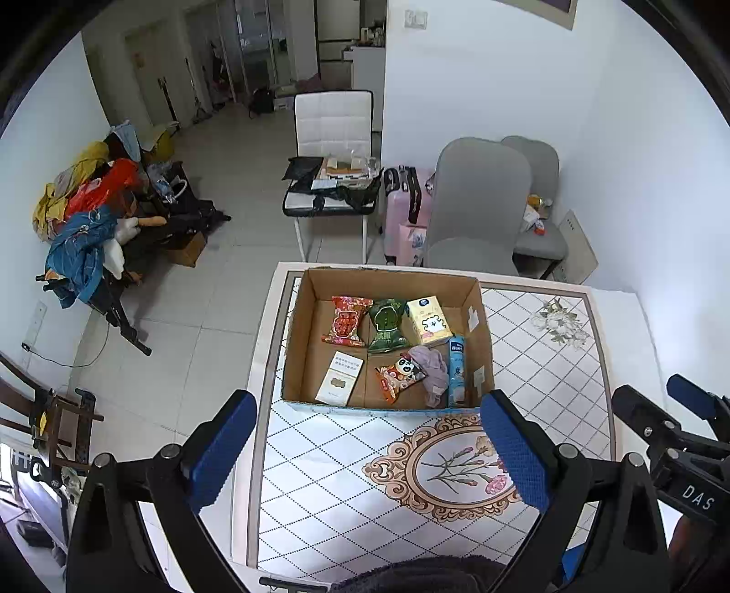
When pixel 322,356 and pixel 184,245 are compared by distance to the camera, the closer is pixel 322,356.
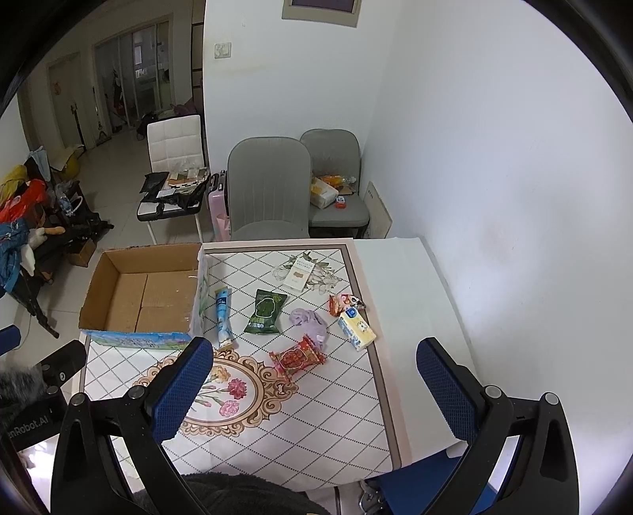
When pixel 258,150 and pixel 260,468 are compared by distance to the camera, the closer is pixel 260,468.
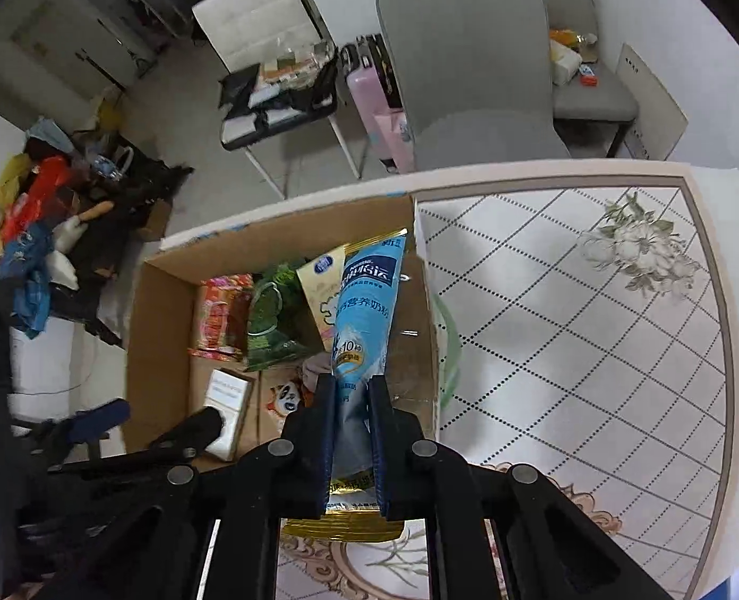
When pixel 419,235 and pixel 110,114 are compared by distance to the camera, the closer is pixel 419,235.
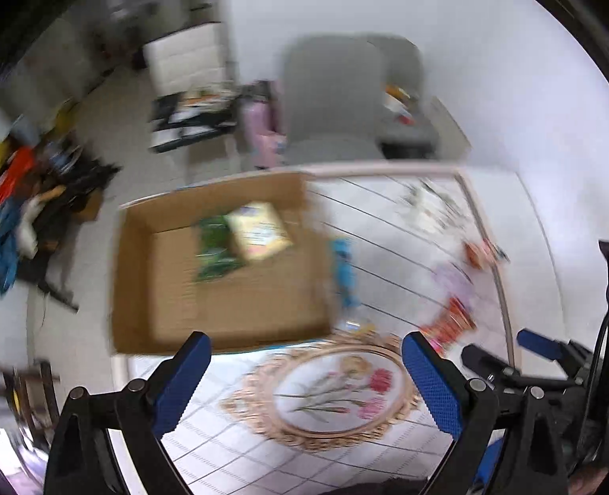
When pixel 152,164 and pixel 254,396 are compared by distance to the camera, the closer is pixel 254,396.
